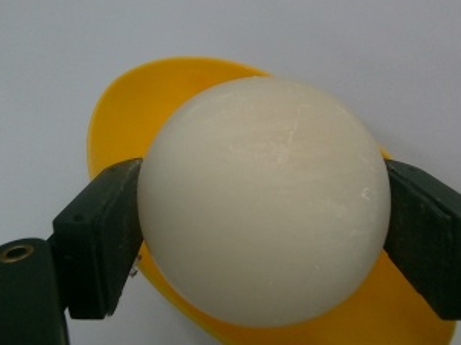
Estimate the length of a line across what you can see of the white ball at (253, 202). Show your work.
Real span ≈ 6.3 cm
Opposite edges: (139, 202), (388, 202)
Span in pixels = 388 - 139 = 249 px
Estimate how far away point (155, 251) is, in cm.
8.4
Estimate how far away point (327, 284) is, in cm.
7.6
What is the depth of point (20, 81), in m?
0.205
